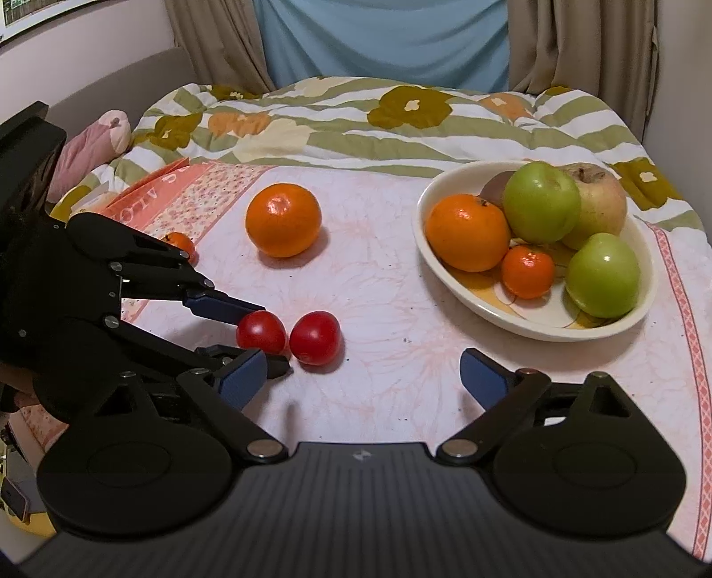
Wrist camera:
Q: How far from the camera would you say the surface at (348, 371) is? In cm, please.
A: 19.5 cm
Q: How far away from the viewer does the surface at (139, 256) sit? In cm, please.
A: 16.4 cm
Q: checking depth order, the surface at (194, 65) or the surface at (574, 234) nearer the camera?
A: The surface at (574, 234)
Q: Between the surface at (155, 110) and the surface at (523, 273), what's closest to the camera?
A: The surface at (523, 273)
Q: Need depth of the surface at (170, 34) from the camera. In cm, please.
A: 116.9 cm
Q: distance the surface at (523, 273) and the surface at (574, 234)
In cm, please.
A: 5.8 cm
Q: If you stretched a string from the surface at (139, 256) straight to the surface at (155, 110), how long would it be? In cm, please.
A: 131.0 cm
